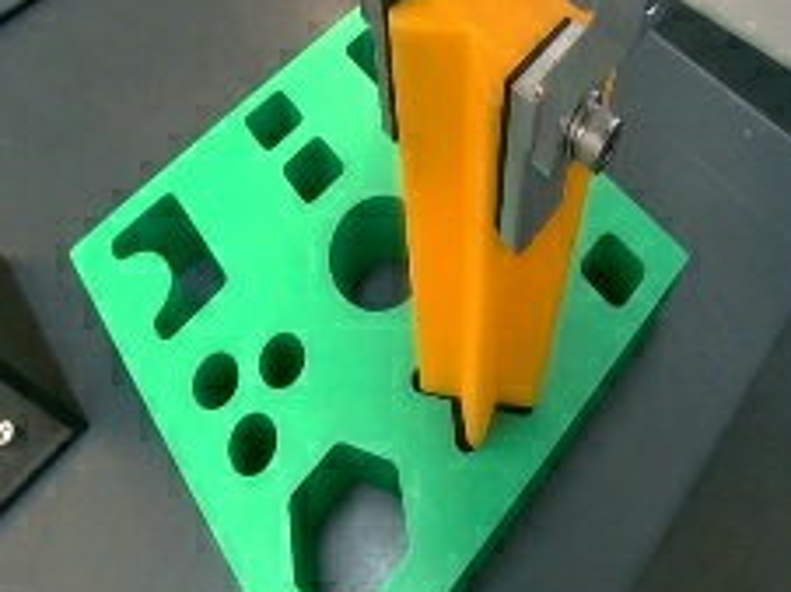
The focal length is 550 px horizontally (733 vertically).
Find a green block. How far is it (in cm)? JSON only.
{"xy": [239, 373], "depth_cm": 25.9}
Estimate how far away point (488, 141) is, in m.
0.13
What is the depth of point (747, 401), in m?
0.29
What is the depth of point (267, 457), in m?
0.27
